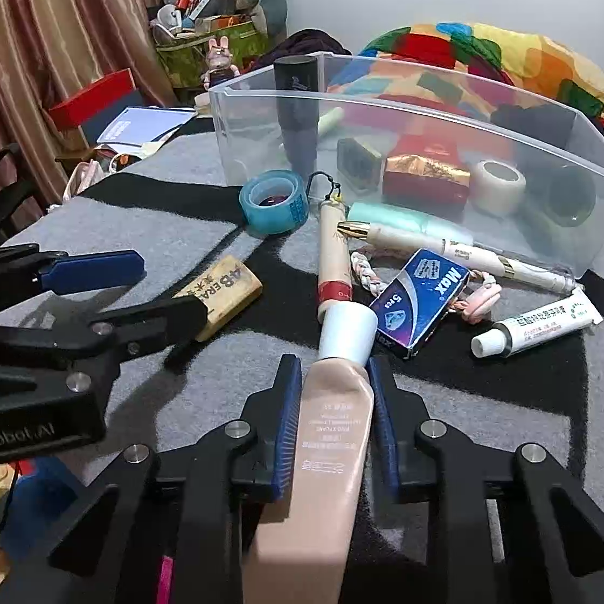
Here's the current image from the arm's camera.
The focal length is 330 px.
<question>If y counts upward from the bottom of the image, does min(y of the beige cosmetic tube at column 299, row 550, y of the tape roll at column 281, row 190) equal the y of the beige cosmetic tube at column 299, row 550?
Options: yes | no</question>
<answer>yes</answer>
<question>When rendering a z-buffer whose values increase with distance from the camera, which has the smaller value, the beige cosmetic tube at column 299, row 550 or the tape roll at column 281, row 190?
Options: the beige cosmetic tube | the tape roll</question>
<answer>the beige cosmetic tube</answer>
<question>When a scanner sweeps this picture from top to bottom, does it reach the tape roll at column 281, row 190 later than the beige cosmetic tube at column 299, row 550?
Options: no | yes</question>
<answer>no</answer>
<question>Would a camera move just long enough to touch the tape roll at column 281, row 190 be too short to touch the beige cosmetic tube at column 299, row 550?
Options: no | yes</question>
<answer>no</answer>
